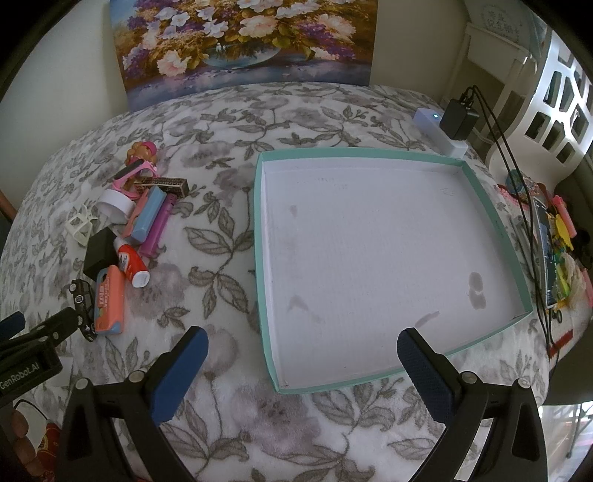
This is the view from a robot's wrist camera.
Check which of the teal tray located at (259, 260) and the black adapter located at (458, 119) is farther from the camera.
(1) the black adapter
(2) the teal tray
1
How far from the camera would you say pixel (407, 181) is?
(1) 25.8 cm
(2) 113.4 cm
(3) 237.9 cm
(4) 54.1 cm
1
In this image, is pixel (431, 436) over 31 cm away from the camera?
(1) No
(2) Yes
1
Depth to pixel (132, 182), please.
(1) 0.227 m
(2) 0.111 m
1
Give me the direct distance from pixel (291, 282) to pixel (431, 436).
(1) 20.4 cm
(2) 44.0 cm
1
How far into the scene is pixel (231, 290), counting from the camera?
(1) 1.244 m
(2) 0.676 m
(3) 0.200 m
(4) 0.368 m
3
